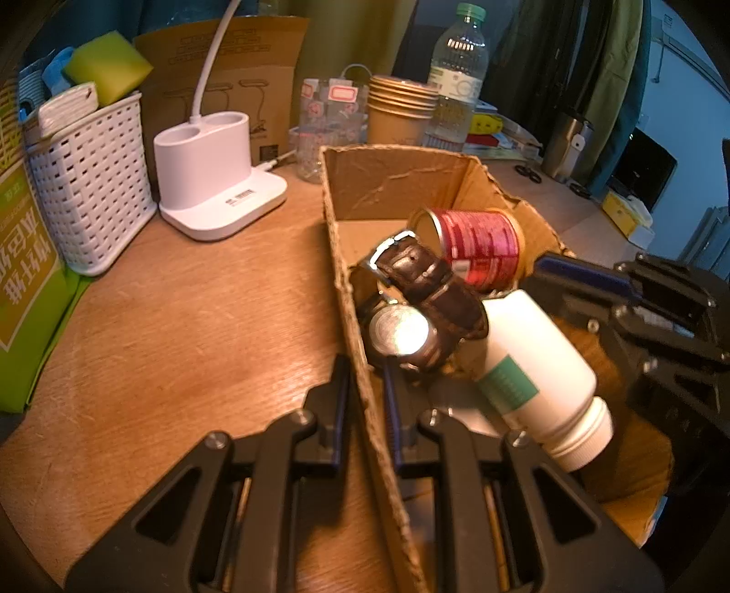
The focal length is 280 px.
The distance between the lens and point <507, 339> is 0.102 m.
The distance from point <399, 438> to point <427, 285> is 0.050 m.
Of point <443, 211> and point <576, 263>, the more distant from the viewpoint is point <443, 211>.
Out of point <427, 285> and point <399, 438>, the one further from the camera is point <427, 285>.
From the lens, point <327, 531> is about 0.088 m away.
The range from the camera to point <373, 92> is 0.224 m.
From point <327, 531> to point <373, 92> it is 0.331 m.
